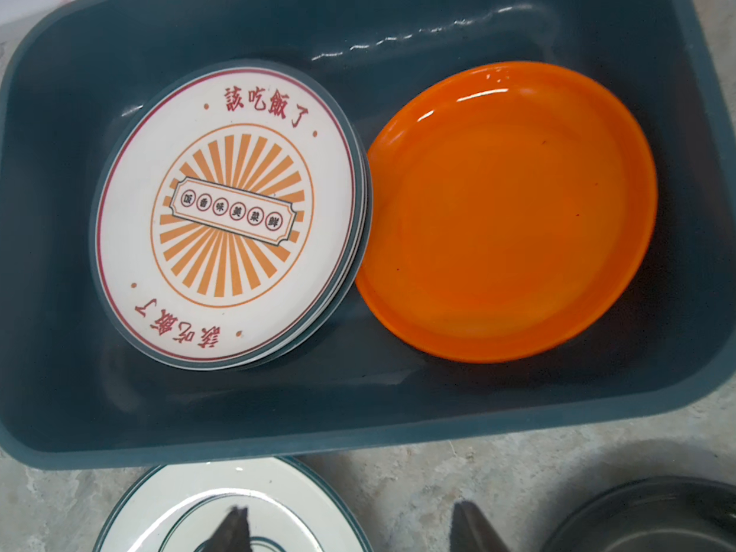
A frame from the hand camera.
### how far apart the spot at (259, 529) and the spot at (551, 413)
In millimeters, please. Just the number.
174

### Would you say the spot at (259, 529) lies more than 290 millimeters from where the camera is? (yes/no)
No.

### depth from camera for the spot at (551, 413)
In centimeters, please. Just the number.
15.2

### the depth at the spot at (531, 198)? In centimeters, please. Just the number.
22.2

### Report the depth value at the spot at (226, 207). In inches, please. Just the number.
9.8

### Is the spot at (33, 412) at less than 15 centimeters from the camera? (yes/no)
No.

